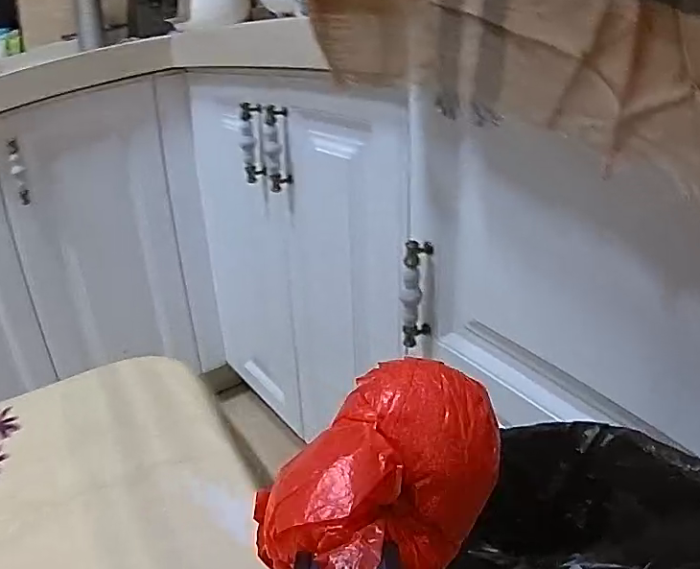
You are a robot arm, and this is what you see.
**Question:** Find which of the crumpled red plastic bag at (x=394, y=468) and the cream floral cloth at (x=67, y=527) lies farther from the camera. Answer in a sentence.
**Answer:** Looking at the crumpled red plastic bag at (x=394, y=468) and the cream floral cloth at (x=67, y=527), the one further back is the cream floral cloth.

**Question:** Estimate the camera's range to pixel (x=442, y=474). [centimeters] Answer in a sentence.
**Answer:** Looking through the camera, pixel (x=442, y=474) is about 11.8 cm away.

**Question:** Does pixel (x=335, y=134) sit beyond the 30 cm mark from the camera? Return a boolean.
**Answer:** True

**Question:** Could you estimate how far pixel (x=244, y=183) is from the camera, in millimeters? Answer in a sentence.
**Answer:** In this image, the depth of pixel (x=244, y=183) is roughly 892 mm.

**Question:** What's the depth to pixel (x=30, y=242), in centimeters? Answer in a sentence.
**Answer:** The range from the camera to pixel (x=30, y=242) is 90.2 cm.

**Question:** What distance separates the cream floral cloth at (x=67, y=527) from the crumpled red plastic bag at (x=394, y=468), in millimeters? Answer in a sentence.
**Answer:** Between the cream floral cloth at (x=67, y=527) and the crumpled red plastic bag at (x=394, y=468), the distance is 158 mm.

